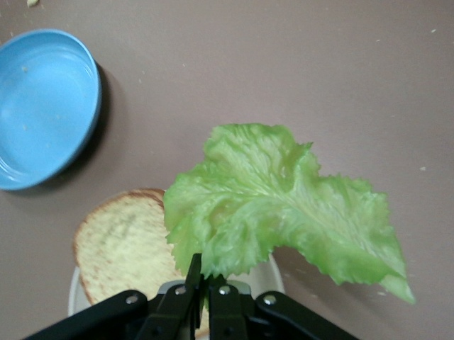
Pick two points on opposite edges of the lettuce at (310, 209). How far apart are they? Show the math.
Physical size ~ 12.7 cm
Edges: (167, 190), (388, 220)
Size in pixels = sqrt((388 - 167)**2 + (220 - 190)**2) = 223 px
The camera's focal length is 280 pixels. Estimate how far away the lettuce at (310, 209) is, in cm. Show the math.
Distance = focal length * physical size / size in pixels = 280 * 12.7 / 223 = 15.9 cm
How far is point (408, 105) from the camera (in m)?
0.25
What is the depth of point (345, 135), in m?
0.26
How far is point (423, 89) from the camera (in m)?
0.25
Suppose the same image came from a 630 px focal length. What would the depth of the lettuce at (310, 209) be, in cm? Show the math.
Distance = focal length * physical size / size in pixels = 630 * 12.7 / 223 = 35.9 cm
